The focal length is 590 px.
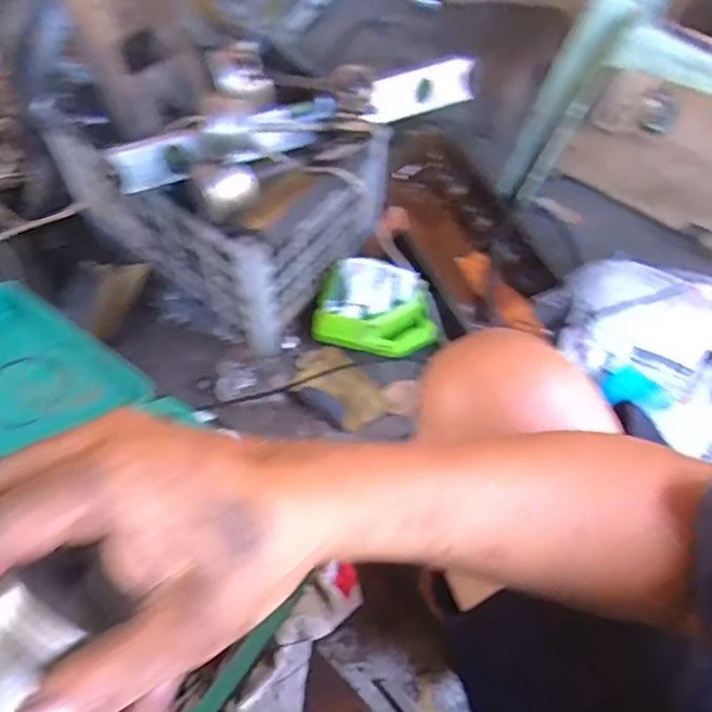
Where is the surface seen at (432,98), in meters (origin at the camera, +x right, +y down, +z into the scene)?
(0.104, -0.348, 0.800)

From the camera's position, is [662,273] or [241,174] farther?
[662,273]

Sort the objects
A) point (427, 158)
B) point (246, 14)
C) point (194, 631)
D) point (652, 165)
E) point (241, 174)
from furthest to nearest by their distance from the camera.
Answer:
point (652, 165) > point (427, 158) > point (246, 14) > point (241, 174) > point (194, 631)

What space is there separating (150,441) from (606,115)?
50.50 inches

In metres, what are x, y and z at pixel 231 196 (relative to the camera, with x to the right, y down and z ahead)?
(-0.145, -0.187, 0.687)

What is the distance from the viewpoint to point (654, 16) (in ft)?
2.290

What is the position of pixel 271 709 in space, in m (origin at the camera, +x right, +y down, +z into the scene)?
(-0.100, 0.420, 0.694)

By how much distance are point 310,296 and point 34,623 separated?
74.8 cm

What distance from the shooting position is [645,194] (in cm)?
130.2

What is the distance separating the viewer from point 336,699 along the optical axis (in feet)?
2.289

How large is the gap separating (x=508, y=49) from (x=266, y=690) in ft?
3.498

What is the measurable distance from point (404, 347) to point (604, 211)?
515 mm

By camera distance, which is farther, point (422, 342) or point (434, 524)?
point (422, 342)

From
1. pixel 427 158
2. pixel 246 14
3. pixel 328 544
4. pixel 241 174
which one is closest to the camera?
pixel 328 544

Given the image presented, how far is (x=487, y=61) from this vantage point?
3.525ft

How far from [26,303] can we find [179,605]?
1.665ft

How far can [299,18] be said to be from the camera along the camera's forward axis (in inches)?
46.08

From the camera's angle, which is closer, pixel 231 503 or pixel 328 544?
pixel 231 503

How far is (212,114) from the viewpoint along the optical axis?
64.0cm

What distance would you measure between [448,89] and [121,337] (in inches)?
23.78

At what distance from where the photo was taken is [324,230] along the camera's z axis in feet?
2.827

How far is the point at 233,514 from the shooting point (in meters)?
0.194

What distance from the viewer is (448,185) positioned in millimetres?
1065
